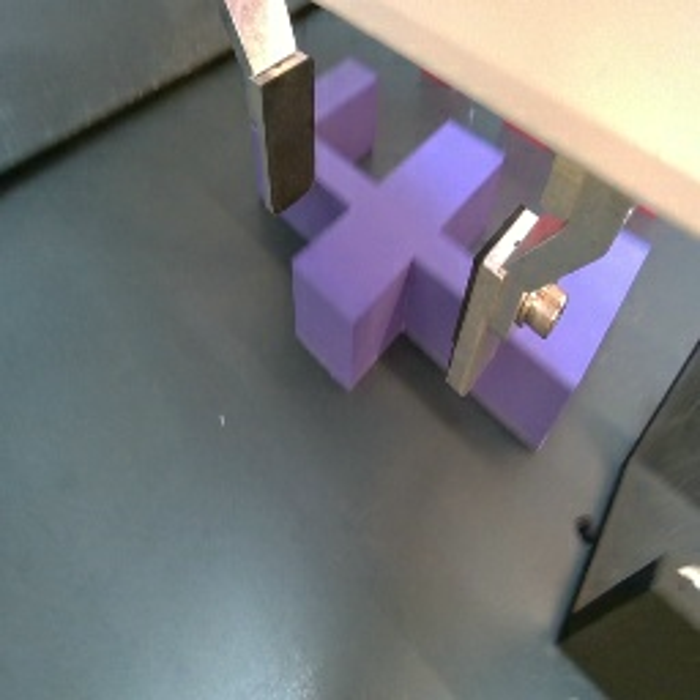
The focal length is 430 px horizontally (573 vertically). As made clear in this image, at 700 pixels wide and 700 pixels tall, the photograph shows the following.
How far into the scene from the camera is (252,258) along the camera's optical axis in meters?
0.195

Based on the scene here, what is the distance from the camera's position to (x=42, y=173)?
21.9 cm

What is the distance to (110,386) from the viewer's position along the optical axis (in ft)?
0.530

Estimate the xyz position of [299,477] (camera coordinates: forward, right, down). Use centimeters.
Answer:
(14.7, -1.5, 3.2)

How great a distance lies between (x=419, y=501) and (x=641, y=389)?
3.92 inches

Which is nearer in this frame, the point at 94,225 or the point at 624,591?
the point at 624,591

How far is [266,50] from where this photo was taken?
0.126 metres

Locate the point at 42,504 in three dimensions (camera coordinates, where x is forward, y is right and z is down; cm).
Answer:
(14.0, -9.9, 3.8)

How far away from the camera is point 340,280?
149 millimetres

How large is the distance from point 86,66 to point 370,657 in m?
0.251

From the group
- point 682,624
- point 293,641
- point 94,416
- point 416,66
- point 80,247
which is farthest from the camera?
point 416,66

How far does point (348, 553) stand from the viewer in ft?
0.446

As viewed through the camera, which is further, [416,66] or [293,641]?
[416,66]

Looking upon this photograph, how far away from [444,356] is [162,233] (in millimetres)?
136

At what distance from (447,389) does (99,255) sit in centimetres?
15.9

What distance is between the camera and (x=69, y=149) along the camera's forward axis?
230 millimetres

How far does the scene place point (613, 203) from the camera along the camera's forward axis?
80mm

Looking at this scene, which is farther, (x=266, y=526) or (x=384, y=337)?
(x=384, y=337)

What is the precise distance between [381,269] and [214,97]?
6.60 inches

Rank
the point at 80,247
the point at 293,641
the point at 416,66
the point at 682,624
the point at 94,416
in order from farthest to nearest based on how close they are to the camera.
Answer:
1. the point at 416,66
2. the point at 80,247
3. the point at 94,416
4. the point at 293,641
5. the point at 682,624

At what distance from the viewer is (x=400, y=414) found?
160 millimetres

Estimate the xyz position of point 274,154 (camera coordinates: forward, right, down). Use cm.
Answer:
(14.8, -2.3, -5.1)

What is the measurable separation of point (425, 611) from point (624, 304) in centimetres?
14.0
